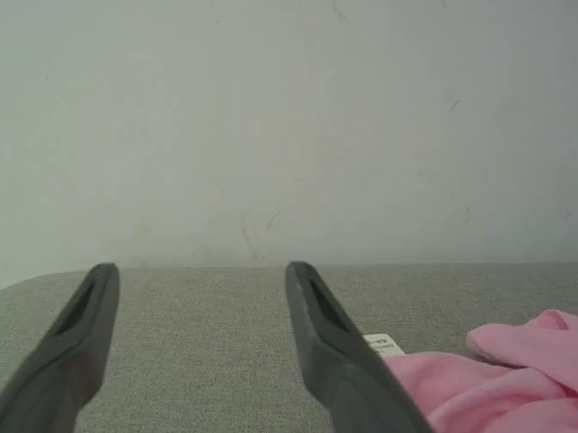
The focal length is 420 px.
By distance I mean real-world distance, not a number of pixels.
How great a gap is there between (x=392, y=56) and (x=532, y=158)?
19.4 cm

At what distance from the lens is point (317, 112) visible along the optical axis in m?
0.48

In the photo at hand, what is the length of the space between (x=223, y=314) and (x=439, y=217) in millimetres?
307

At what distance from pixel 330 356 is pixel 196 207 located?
49.2 centimetres

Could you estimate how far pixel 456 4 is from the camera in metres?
0.43

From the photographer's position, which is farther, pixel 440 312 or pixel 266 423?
pixel 440 312

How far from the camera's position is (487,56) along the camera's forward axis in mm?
454

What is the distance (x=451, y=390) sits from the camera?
0.675 ft

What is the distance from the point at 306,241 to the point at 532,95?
29.2cm

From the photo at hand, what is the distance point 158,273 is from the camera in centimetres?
44.5

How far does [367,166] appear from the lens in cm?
51.5

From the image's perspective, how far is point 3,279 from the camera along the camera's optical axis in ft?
2.06

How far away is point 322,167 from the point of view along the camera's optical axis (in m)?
0.52

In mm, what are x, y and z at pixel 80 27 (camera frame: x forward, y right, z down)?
(444, -233, -214)

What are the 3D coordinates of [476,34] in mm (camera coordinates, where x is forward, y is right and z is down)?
(444, 182, -179)

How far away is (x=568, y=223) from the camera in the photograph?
538mm

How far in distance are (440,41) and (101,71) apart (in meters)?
0.37

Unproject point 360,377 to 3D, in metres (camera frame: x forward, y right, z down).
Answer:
(0.072, 0.011, 0.026)

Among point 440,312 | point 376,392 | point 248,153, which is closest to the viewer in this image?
point 376,392

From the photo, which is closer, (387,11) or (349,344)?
(349,344)

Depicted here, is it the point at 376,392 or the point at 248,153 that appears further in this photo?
the point at 248,153

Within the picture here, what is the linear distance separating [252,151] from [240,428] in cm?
33.2

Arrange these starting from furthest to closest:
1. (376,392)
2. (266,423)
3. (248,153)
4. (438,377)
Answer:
(248,153)
(266,423)
(438,377)
(376,392)
